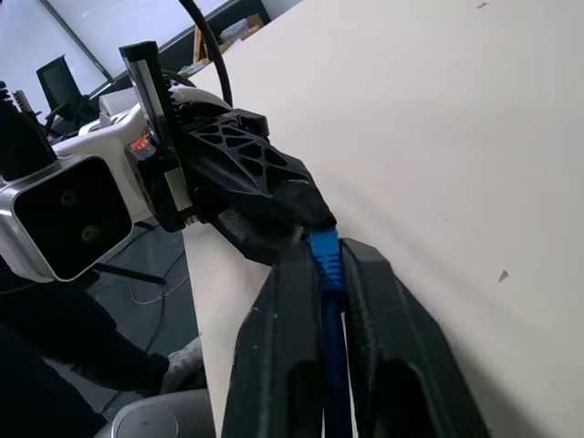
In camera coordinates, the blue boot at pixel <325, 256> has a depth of 3 in.
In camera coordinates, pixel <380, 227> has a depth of 8 in.
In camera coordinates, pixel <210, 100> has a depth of 7 in.
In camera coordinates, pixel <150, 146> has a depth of 6 in.
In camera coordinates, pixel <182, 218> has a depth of 6 in.
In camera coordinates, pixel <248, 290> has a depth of 9 in.
